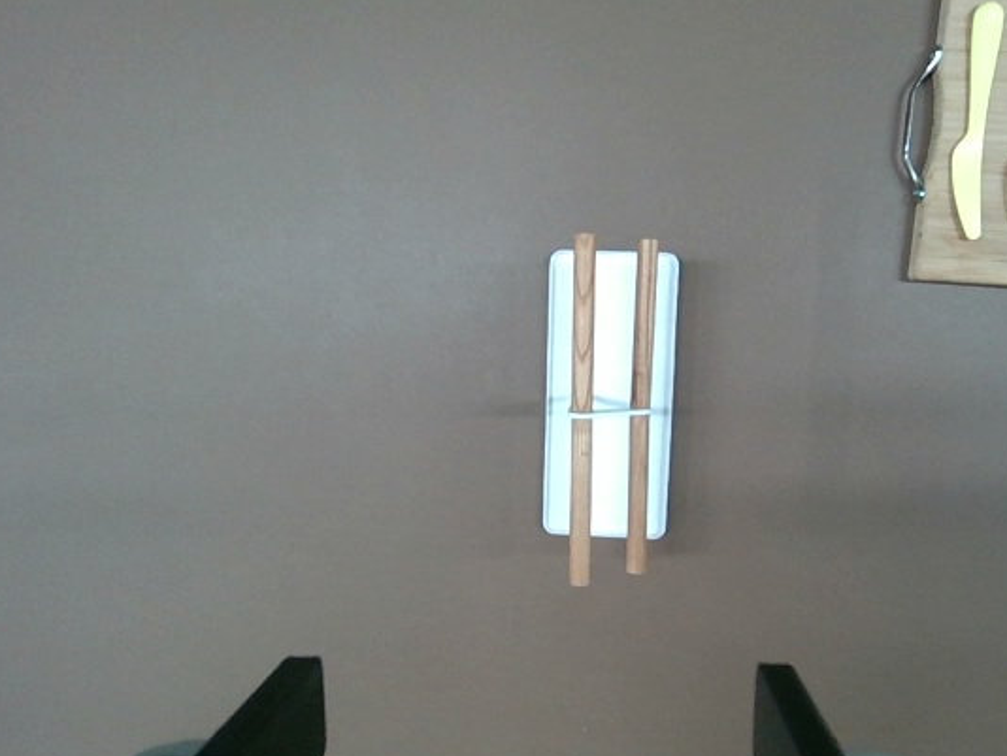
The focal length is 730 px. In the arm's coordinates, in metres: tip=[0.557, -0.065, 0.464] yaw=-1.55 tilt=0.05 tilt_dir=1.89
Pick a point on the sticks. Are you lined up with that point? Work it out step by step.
Sticks: pixel (581, 402)
Where the gripper would land: (599, 458)
Error right in the image ≈ -0.010 m
Error up in the image ≈ 0.044 m
Image right, in the arm's axes = (cos(yaw), sin(yaw)) = (cos(-1.55), sin(-1.55)) = (0.021, -1.000)
Image up, in the arm's axes = (-sin(yaw), cos(yaw)) = (1.000, 0.021)
Move = error right × image right + error up × image up = -0.010 × (0.021, -1.000) + 0.044 × (1.000, 0.021) = (0.044, 0.011) m
Goal = tip + move = (0.557, -0.065) + (0.044, 0.011) = (0.601, -0.054) m
Distance to move = √(0.044² + 0.011²) = 0.045 m
Lined up (within 0.02 m)? 0.045 ≥ 0.02, so no
